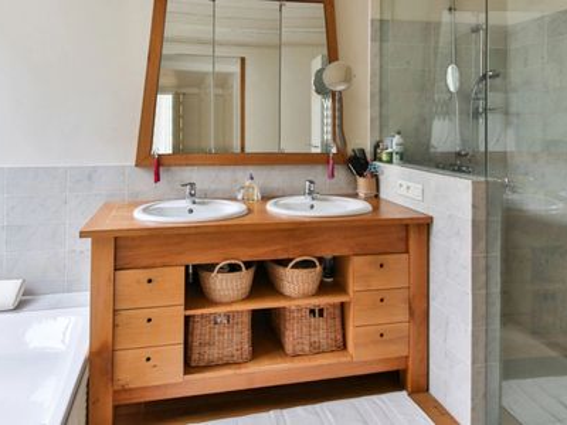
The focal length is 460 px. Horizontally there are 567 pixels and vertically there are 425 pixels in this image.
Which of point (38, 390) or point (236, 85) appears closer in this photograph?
point (38, 390)

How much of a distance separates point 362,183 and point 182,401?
54.1 inches

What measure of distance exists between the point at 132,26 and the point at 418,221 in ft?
5.28

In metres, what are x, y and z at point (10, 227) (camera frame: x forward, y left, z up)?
(2.10, 1.30, -0.07)

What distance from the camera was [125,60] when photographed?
2.18m

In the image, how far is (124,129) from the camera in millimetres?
2205

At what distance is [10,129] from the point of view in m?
2.06

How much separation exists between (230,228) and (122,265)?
43cm

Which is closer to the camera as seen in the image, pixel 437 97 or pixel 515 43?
pixel 515 43

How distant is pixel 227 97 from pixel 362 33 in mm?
851

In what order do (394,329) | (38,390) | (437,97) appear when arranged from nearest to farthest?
(38,390), (394,329), (437,97)

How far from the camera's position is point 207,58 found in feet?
7.31

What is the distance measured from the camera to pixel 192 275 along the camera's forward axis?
2.12 metres

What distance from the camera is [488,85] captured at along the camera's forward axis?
2.10m

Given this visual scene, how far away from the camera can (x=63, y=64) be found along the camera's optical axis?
2.11 meters

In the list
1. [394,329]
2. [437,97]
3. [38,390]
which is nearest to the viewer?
[38,390]

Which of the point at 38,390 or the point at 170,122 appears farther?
the point at 170,122

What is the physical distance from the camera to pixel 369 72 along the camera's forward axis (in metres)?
2.54

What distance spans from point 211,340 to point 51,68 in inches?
57.7

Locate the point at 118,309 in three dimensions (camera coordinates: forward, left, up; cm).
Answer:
(168, 62, -36)

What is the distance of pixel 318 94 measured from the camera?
95.3 inches

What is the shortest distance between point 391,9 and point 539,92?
95 cm

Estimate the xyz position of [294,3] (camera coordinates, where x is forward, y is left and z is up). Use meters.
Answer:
(2.38, -0.05, 1.08)
